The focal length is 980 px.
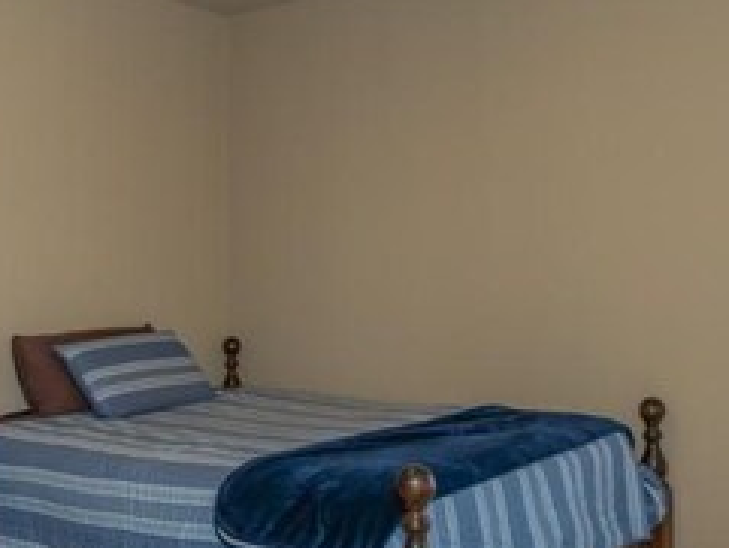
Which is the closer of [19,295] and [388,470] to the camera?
[388,470]

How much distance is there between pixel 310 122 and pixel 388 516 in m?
2.62

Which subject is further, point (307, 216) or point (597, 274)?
point (307, 216)

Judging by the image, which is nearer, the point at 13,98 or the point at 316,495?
the point at 316,495

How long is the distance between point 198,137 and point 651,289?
2.28 m

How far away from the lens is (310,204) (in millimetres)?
4502

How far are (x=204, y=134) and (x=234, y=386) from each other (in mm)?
1211

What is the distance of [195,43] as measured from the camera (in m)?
4.69

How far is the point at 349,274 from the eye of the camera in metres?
4.37

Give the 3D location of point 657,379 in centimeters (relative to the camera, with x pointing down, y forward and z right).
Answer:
(38, 350, 104)

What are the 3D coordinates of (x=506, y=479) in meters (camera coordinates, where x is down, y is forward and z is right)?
(0.55, 2.59, 0.38)

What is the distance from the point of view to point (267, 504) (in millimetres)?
2401

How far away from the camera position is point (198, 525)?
254 cm

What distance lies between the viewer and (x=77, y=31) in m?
4.14

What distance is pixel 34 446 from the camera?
10.3 feet

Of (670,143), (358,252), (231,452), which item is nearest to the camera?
(231,452)

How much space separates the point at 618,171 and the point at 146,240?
2.08 meters

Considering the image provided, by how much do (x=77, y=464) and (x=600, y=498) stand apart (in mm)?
1598

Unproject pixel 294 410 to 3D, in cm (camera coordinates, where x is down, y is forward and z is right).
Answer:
(52, 372, -27)

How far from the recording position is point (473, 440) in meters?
2.85

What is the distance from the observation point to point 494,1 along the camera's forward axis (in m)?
3.92

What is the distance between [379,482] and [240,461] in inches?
21.5

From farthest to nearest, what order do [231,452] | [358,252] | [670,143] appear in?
[358,252] → [670,143] → [231,452]
